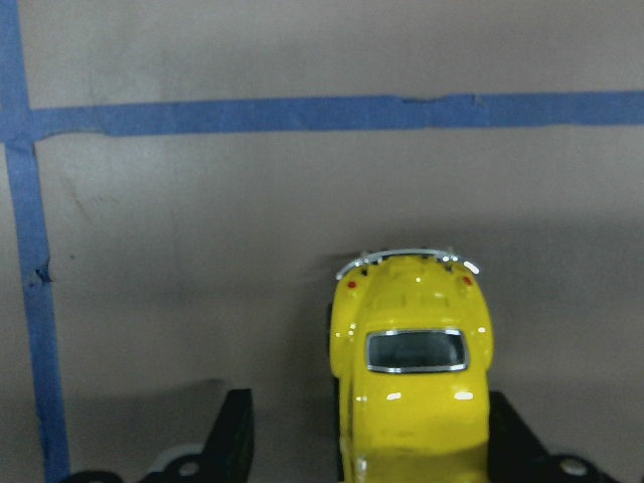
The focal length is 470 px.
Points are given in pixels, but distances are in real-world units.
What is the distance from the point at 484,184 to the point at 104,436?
6.23 inches

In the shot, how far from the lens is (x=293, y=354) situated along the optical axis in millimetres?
158

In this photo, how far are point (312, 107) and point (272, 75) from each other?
0.052ft

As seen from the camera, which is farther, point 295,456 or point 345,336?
point 295,456

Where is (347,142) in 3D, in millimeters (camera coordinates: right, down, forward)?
(7, -31, 147)

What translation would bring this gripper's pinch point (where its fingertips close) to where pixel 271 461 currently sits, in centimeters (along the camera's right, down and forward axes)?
(-3.1, 2.0, 0.4)

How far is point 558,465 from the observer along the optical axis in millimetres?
106

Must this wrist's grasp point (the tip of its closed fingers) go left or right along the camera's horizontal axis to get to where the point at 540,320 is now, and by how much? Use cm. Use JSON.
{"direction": "right", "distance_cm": 5.8}

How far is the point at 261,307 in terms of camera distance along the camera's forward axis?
0.514ft

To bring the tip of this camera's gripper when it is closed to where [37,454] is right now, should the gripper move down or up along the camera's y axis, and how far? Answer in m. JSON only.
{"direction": "down", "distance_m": 0.020}

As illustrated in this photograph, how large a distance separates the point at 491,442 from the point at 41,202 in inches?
6.36

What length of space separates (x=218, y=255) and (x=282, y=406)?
57 millimetres

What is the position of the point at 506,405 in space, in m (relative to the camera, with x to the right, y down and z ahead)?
(0.054, 0.049, 0.140)

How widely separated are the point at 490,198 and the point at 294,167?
63mm

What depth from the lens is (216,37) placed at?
145 mm

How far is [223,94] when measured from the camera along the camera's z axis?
5.81 inches

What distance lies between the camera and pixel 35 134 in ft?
0.503

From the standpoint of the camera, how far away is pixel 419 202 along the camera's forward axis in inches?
5.84

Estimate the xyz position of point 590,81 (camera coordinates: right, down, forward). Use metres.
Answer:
(0.080, -0.048, 0.140)

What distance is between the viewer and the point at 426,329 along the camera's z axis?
12.2 centimetres

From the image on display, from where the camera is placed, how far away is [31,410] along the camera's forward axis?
168mm

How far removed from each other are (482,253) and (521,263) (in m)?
0.013

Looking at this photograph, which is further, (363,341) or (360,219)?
(360,219)

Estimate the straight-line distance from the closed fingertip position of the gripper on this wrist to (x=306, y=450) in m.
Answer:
0.024

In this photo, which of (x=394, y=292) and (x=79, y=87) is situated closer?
(x=394, y=292)
